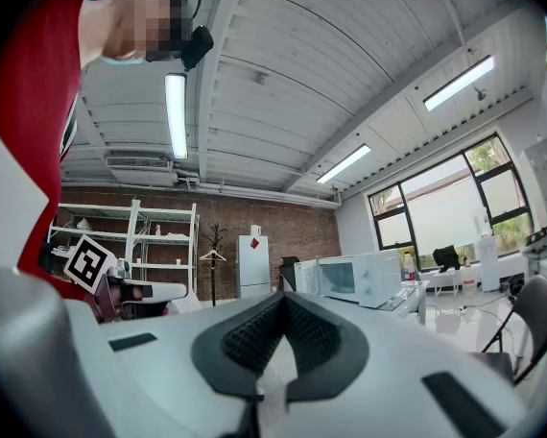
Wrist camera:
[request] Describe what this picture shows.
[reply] A wide-angle view from a gripper shows a bright room with a white microwave, a white fridge, metal shelves against a brick wall, large windows, and a person in red at the left.
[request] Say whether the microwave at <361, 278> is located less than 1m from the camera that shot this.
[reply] Yes.
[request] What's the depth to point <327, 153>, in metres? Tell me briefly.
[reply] 2.13m from the camera.
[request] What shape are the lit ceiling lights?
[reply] They are long, narrow rectangles.
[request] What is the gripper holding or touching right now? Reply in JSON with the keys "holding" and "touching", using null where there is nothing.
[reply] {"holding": null, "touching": null}
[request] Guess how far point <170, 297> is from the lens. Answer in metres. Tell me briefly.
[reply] The camera is 0.18m from point <170, 297>.
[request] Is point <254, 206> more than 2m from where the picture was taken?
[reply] Yes.
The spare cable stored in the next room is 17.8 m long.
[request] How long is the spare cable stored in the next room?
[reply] 17.8 m long
